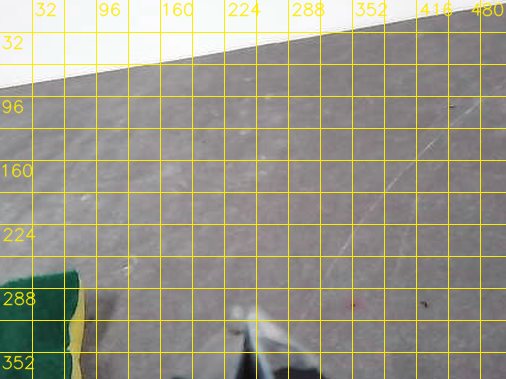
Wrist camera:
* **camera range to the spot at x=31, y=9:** 77.3 centimeters
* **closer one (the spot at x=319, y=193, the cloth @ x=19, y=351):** The cloth @ x=19, y=351
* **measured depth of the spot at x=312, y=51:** 70.6 centimeters
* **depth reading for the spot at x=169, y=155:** 51.6 centimeters
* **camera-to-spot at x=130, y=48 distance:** 78.9 centimeters
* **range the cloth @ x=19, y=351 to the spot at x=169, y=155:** 27.0 centimeters
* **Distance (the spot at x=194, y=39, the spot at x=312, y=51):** 17.4 centimeters
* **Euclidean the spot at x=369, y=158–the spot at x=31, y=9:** 56.4 centimeters
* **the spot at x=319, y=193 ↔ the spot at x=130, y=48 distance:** 48.4 centimeters
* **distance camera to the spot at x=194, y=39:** 77.6 centimeters
